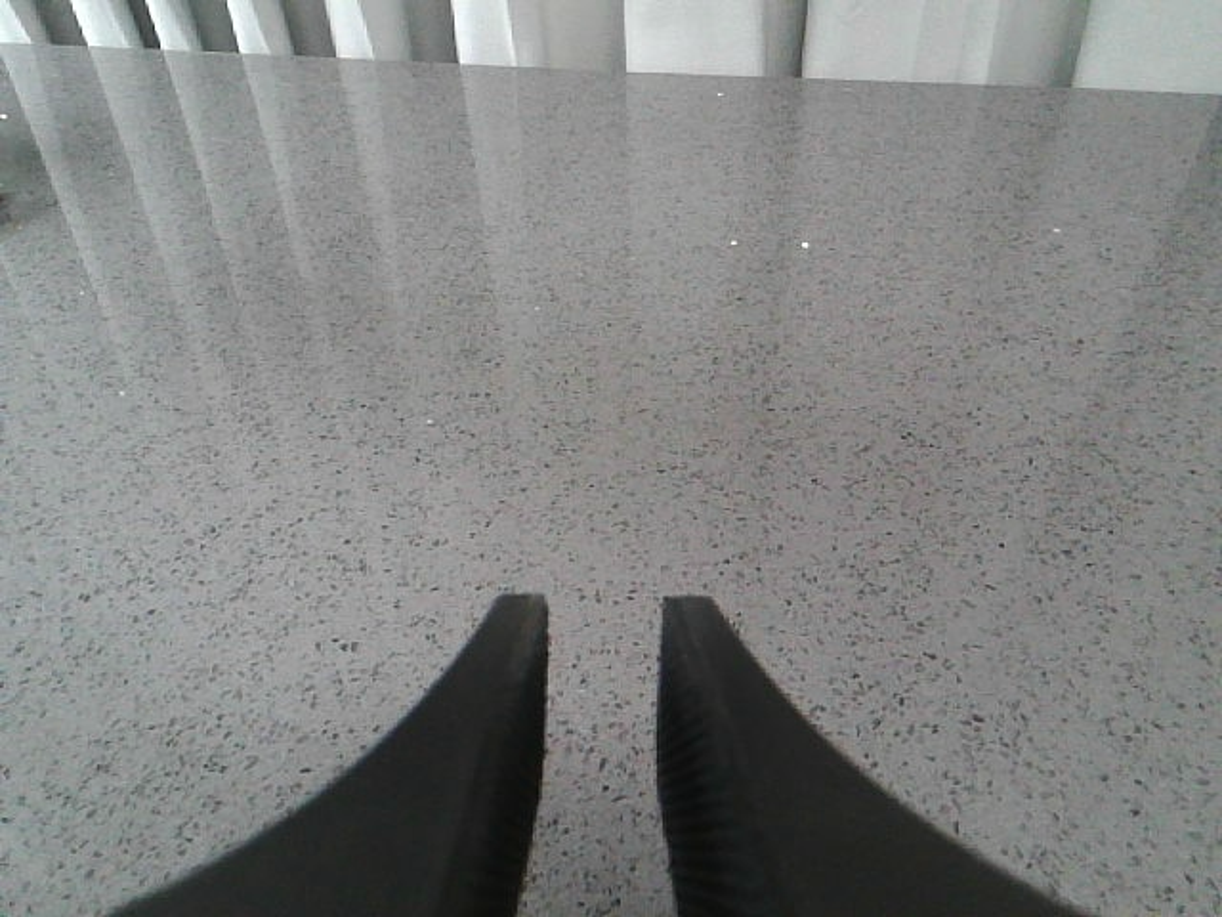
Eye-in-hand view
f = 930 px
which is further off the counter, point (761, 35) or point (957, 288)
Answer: It's point (761, 35).
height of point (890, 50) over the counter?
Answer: It's 0.8 in up.
